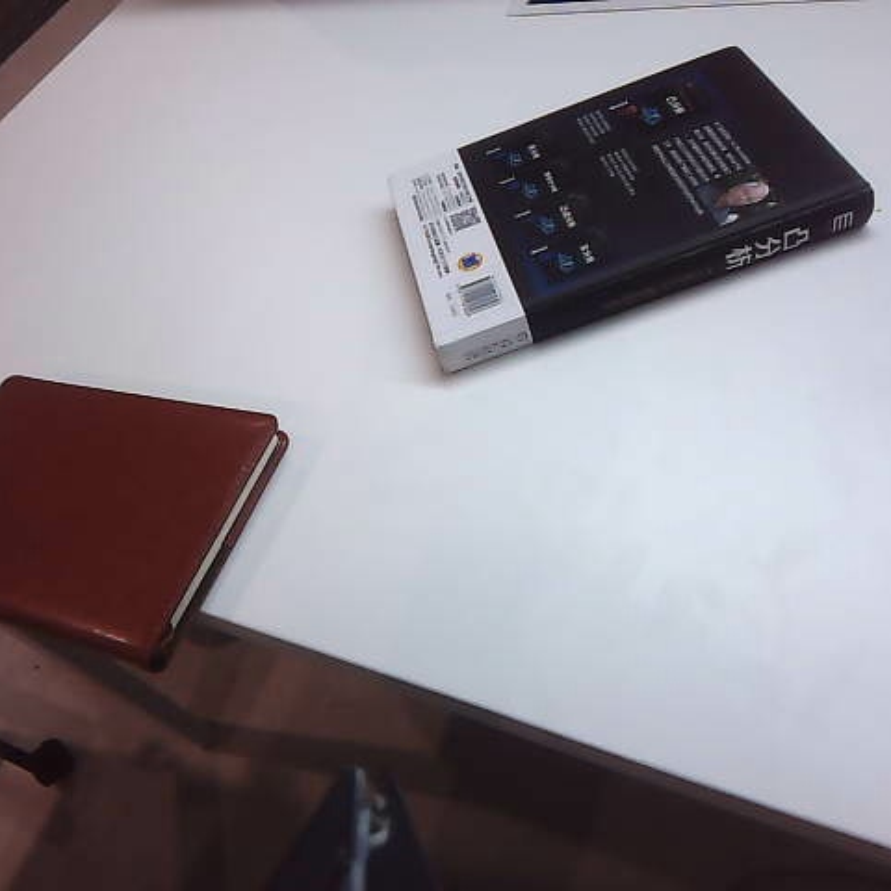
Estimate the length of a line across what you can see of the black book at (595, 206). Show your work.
Physical size ≈ 24.4 cm
Endpoints: (414, 270), (818, 130)
Size in the image = √((818 - 414)² + (270 - 130)²) = 428 px
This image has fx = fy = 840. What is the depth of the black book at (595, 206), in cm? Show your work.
Depth = focal length × physical size / size in the image = 840 × 24.4 / 428 = 47.9 cm
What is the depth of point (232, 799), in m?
1.183
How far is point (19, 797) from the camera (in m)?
1.281
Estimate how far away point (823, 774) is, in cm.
31.5
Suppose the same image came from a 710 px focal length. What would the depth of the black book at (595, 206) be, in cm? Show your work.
Depth = focal length × physical size / size in the image = 710 × 24.4 / 428 = 40.5 cm
